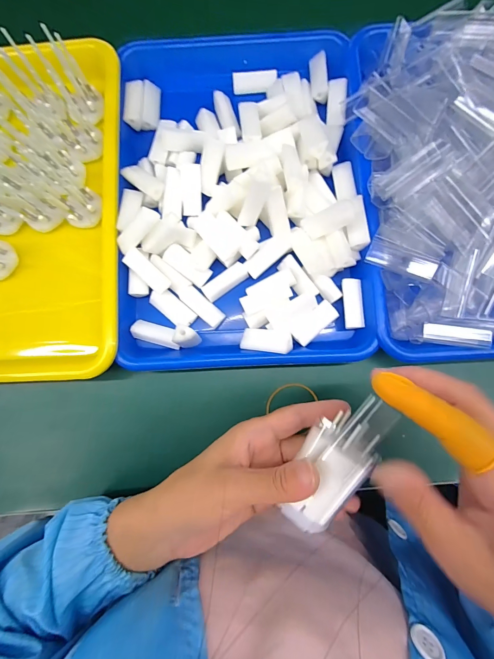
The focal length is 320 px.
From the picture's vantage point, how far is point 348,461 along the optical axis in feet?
0.634

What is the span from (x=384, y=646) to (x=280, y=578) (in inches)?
2.73

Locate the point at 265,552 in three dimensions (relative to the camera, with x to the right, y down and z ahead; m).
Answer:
(0.015, 0.178, 0.253)

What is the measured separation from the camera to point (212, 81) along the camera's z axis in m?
0.348

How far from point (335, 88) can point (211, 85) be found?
136 millimetres

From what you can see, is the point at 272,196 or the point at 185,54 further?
the point at 185,54

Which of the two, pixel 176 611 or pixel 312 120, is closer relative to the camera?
pixel 176 611

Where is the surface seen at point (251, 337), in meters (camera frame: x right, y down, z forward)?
(0.004, 0.007, 0.292)

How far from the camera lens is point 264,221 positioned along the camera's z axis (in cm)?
30.8

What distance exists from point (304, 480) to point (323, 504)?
2.8 cm

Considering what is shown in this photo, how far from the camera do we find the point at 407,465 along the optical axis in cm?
16.8

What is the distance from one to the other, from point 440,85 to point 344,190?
125 millimetres

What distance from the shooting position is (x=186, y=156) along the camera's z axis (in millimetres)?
315

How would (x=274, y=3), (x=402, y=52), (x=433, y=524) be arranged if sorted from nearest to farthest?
(x=433, y=524)
(x=402, y=52)
(x=274, y=3)

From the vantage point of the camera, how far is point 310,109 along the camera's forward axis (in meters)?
0.323

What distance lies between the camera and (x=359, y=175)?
0.296m

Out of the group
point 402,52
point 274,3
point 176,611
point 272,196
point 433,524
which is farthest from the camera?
point 274,3

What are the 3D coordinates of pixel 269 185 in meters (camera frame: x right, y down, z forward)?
(0.019, -0.119, 0.262)

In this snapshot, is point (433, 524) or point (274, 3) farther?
point (274, 3)

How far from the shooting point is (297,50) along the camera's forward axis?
327 millimetres

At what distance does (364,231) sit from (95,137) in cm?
27.5

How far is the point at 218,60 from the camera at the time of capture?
1.100 ft
